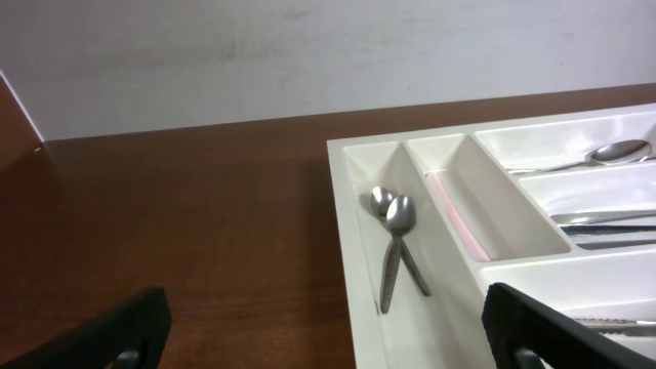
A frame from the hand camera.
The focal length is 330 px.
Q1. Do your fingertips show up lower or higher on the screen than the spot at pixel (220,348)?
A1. higher

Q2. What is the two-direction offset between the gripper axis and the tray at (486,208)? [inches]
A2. 6.7 inches right, 4.2 inches down

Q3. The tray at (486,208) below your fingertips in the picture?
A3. no

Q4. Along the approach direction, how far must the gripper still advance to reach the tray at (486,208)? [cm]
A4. 23.8 centimeters

